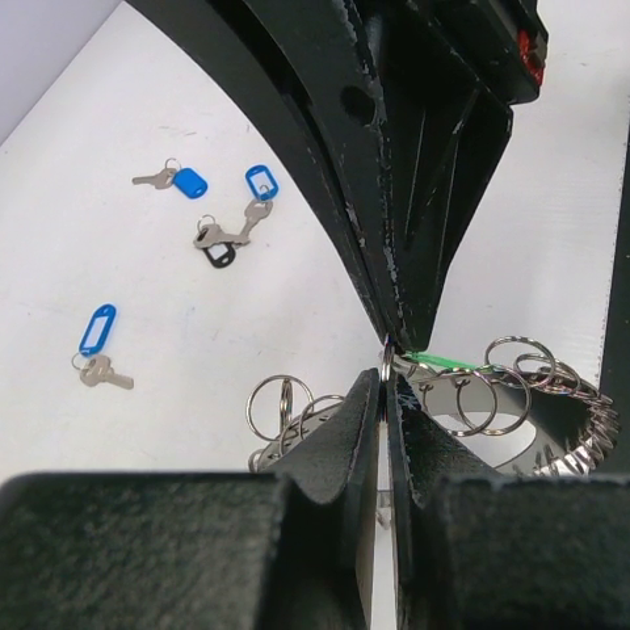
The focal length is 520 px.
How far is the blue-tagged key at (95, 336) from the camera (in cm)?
43.6
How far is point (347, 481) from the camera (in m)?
0.074
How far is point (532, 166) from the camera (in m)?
0.388
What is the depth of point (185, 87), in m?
0.571
